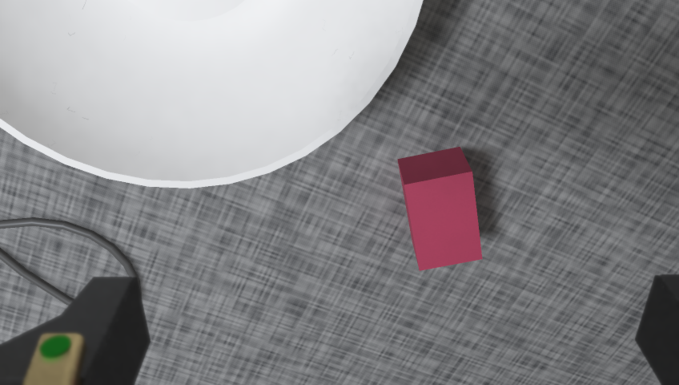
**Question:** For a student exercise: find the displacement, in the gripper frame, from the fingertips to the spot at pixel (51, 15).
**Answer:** 0.122 m left; 0.018 m up; 0.151 m forward

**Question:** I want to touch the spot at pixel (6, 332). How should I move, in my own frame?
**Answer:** 0.189 m left; 0.151 m down; 0.157 m forward

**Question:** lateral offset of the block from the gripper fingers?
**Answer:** 0.034 m right

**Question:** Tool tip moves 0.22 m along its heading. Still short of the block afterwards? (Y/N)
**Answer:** N

